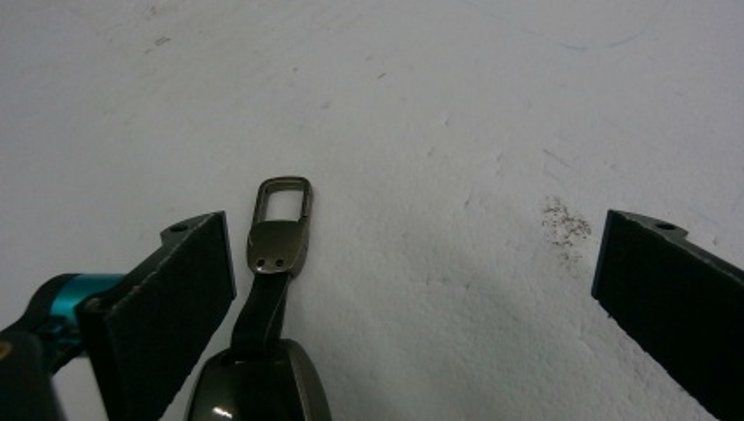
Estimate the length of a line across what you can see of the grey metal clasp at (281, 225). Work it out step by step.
True size ≈ 2.0 cm
Opposite edges: (252, 222), (307, 228)
Size in pixels = √((307 - 252)² + (228 - 222)²) = 55 px
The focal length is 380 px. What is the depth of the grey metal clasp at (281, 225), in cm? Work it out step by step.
Depth = focal length · true size / size in pixels = 380 · 2.0 / 55 = 13.8 cm
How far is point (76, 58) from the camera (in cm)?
20.6
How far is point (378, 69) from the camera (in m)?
0.189
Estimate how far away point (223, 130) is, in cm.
17.3
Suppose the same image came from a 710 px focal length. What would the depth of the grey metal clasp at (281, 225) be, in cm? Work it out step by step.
Depth = focal length · true size / size in pixels = 710 · 2.0 / 55 = 25.8 cm
